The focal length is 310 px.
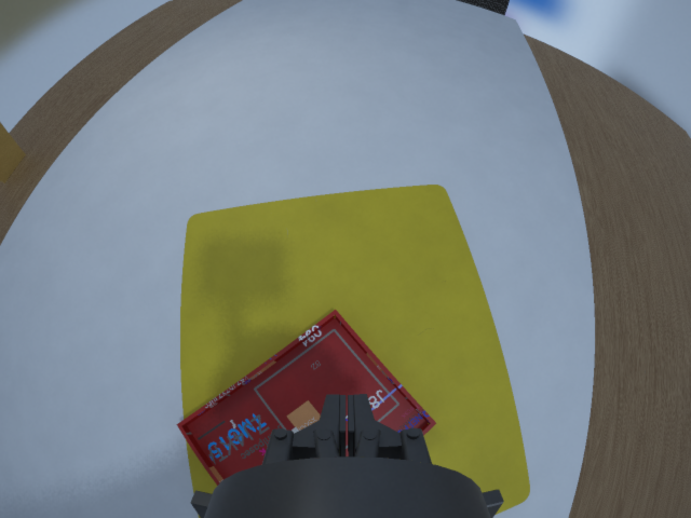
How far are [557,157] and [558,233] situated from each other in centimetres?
16.7

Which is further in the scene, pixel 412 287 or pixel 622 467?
pixel 622 467

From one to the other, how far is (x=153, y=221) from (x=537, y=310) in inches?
17.93

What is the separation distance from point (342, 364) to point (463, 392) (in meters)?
0.115

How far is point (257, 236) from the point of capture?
0.320 m

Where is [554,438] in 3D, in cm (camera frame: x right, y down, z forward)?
(21.1, 18.2, 22.8)

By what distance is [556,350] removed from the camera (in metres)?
0.271

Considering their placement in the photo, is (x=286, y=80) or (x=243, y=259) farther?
(x=286, y=80)

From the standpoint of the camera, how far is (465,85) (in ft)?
1.583

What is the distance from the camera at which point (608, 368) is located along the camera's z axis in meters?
1.063

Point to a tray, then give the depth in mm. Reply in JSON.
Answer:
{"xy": [296, 397], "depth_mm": 246}

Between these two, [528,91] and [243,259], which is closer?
[243,259]

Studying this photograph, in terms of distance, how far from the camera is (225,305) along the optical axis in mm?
284

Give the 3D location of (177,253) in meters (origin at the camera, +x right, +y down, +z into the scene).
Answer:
(-0.186, -0.007, 0.311)

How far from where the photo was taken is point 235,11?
2.206ft

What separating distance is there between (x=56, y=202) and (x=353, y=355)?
1.684ft

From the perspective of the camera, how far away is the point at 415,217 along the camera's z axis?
0.337m

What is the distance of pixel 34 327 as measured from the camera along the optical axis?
25.5cm
